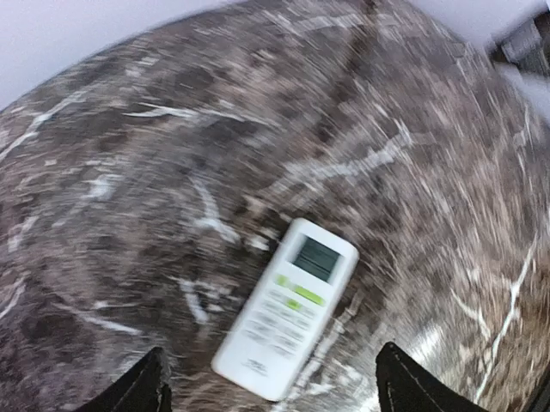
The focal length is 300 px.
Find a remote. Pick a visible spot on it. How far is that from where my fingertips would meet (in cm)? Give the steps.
Where the fingertips would meet: pixel (275, 363), depth ≈ 9.2 cm
Remote: pixel (266, 348), depth ≈ 19.4 cm
Ahead = object depth - fingertip depth = 19.4 - 9.2 = 10.2 cm
Right of the fingertips ≈ -0.3 cm
Down from the fingertips ≈ 4.6 cm
Distance = √(ahead² + right² + down²) = √(10.2² + (-0.3)² + 4.6²) = 11.2 cm
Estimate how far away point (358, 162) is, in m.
0.288
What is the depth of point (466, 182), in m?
0.291
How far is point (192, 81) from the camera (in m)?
0.323
